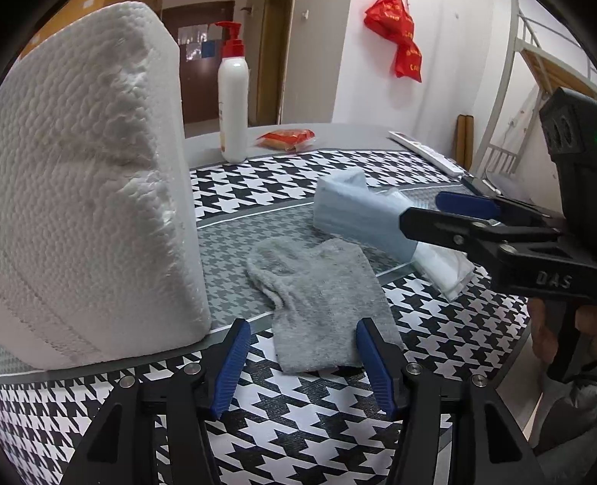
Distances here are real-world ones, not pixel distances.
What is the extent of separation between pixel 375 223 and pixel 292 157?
0.641ft

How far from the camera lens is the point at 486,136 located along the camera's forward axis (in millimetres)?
922

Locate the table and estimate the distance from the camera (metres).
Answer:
(301, 416), 0.100 metres

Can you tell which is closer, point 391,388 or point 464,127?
point 391,388

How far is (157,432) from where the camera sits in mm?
79

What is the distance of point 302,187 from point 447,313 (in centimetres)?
19.7

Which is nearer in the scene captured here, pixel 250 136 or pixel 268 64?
pixel 250 136

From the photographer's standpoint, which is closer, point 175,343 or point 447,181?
point 175,343

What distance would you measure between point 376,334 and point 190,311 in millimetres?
90

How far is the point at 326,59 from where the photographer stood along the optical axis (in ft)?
3.639

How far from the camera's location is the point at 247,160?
0.310m

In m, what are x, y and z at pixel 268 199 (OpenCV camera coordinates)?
(-0.031, -0.045, 0.241)

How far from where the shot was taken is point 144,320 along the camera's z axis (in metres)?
0.090

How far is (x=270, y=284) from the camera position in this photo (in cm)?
15.0

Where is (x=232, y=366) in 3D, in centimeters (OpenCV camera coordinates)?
(-2.8, 5.2, 8.6)

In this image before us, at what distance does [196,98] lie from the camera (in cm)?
282.8

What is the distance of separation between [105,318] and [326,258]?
138 mm

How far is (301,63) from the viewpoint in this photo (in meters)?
1.365
